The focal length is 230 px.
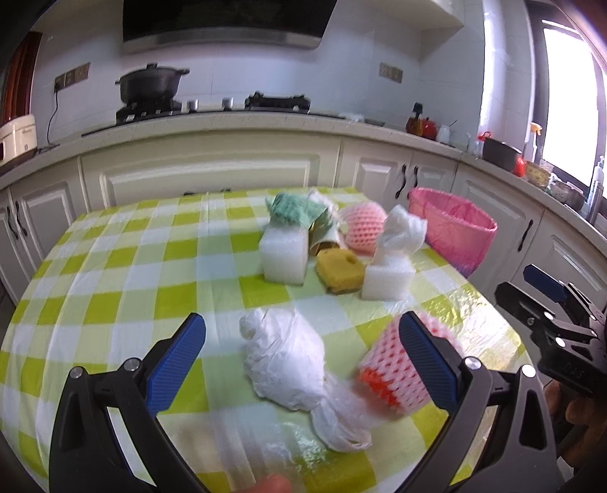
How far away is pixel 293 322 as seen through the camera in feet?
0.581

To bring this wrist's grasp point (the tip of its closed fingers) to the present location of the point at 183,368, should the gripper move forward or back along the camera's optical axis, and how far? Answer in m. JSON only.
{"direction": "back", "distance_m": 0.048}

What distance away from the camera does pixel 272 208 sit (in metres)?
0.290

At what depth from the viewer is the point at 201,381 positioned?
0.583ft

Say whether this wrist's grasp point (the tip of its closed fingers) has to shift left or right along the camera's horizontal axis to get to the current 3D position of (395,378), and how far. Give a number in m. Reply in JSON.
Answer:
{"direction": "right", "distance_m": 0.070}

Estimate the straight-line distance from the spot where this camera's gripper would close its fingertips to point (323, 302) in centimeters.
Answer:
15.7

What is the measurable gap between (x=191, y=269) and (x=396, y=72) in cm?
148.6

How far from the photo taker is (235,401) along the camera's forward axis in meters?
0.168

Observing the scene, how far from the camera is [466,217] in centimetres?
53.5

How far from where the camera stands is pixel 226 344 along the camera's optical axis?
21.6cm

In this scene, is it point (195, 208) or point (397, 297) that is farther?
point (195, 208)

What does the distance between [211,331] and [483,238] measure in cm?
50.5

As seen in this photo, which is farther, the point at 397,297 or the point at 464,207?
the point at 464,207

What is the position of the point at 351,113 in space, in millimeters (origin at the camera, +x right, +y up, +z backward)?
(267, 746, -1109)

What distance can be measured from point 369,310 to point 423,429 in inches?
6.42

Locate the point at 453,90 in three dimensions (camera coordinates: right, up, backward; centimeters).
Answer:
(83.7, 87.7, -86.1)

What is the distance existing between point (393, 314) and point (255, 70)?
3.720ft

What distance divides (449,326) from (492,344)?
82mm

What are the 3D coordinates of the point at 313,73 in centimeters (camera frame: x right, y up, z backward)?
(5.7, 88.2, -93.1)

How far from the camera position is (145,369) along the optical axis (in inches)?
2.49

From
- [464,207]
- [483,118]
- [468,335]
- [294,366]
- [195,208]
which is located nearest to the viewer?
[294,366]

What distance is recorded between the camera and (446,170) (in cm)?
80.7

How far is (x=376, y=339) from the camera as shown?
0.241 metres

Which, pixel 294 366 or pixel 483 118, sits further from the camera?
pixel 483 118

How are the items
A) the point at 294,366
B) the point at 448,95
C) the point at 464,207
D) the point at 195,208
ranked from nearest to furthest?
the point at 294,366
the point at 195,208
the point at 464,207
the point at 448,95

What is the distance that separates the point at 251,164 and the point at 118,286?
43.9 centimetres

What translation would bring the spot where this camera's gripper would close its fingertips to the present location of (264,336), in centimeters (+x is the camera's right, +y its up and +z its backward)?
(-2.7, -2.7, -2.5)
